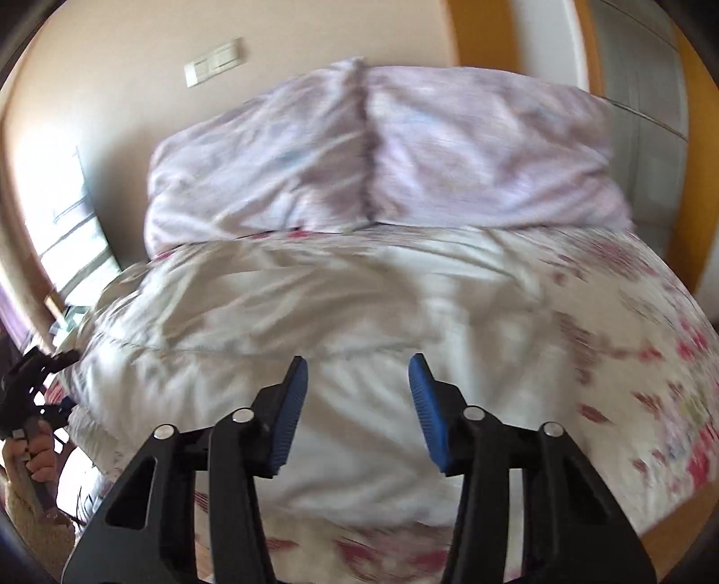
### depth from camera for the surface at column 206, row 91
Give it in meters.
Around 0.524 m.

### depth from camera for the surface at column 576, row 222
Give it in meters.
Maybe 0.386 m.

### For this image, is the surface at column 431, row 98 less than 0.8 m away from the camera? True or false?
true

